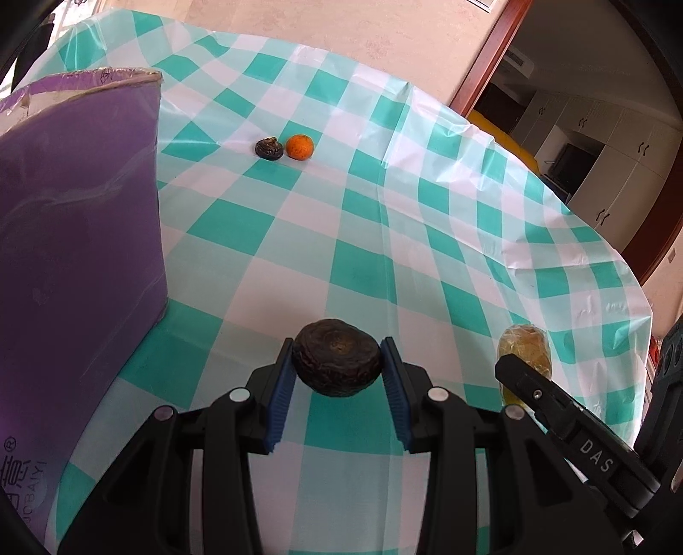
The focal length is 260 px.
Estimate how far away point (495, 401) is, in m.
0.17
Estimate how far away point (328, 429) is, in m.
0.12
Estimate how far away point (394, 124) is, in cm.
37.3
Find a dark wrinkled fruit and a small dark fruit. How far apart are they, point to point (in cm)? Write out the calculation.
Dark wrinkled fruit: pixel (337, 363), depth ≈ 10.5 cm
Small dark fruit: pixel (269, 148), depth ≈ 29.0 cm
Gap across the image ≈ 21.6 cm
Depth gap = 29.0 − 10.5 = 18.5 cm
Total distance = √(gap across the image² + depth gap²) = √(21.6² + 18.5²) = 28.4 cm
